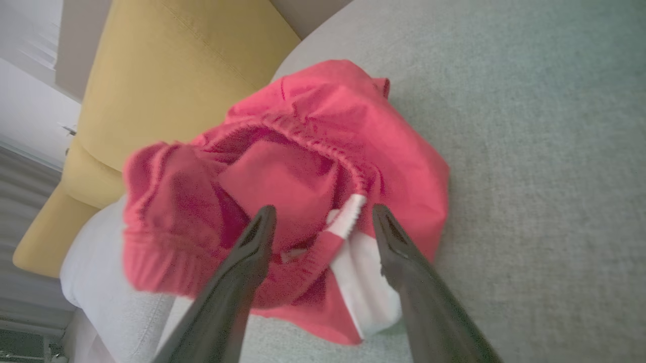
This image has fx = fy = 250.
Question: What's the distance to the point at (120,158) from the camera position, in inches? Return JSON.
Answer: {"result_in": 43.5}

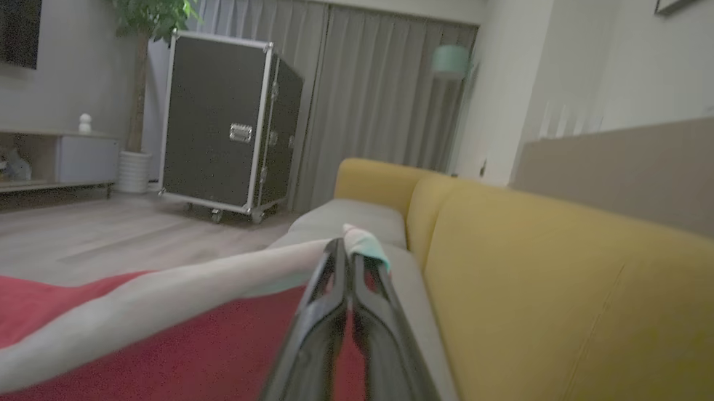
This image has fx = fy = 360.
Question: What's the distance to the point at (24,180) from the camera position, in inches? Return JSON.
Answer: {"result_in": 85.1}

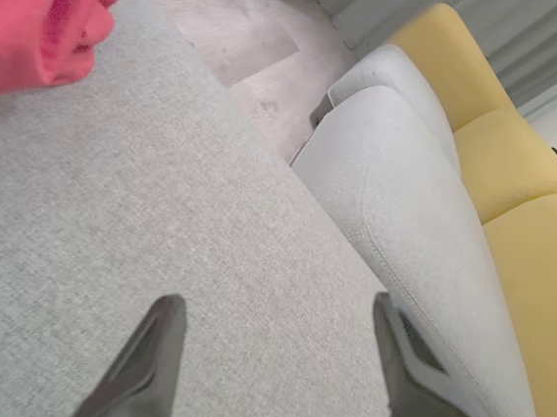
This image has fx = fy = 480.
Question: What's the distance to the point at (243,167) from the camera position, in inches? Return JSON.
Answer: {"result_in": 13.1}

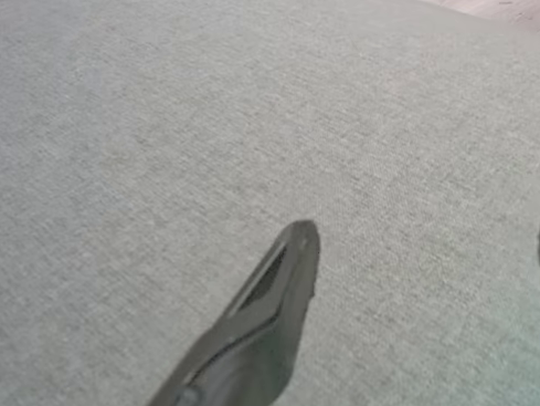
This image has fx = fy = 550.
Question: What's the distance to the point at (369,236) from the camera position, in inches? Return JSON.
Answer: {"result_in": 6.4}

